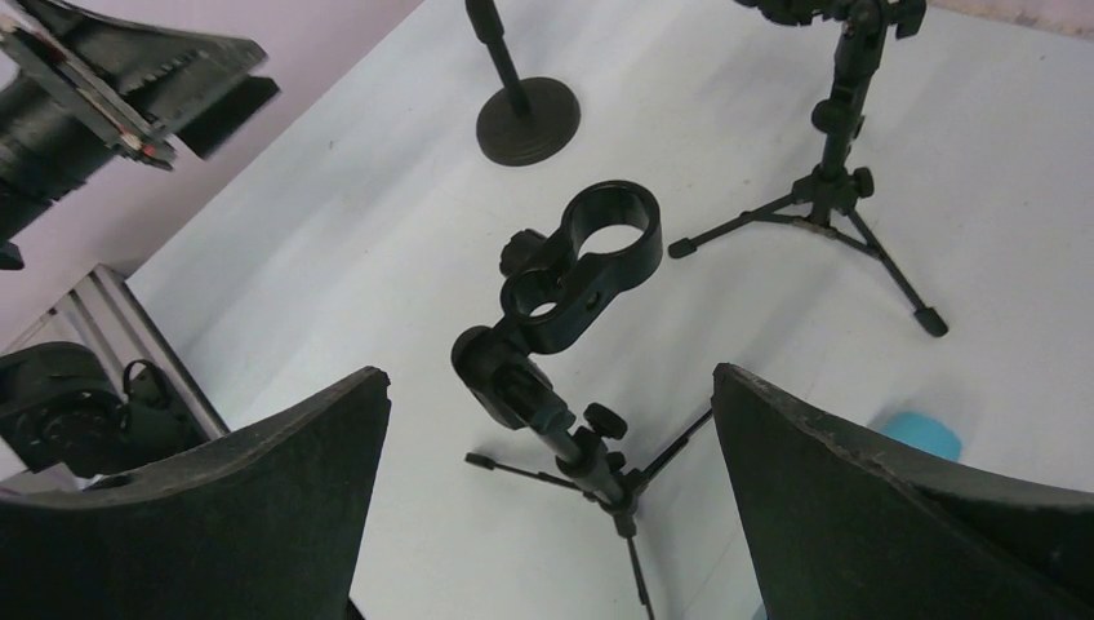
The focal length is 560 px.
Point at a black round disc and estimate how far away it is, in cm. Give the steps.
Position in the image: (525, 138)
Edges: (479, 145), (575, 100)
Apparent size = sqrt((575 - 479)**2 + (145 - 100)**2) = 106 px
Actual size ~ 10.7 cm
Distance from the camera = focal length * actual size / apparent size = 560 * 10.7 / 106 = 56.5 cm
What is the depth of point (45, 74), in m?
0.290
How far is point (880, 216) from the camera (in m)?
0.426
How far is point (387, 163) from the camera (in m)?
0.611
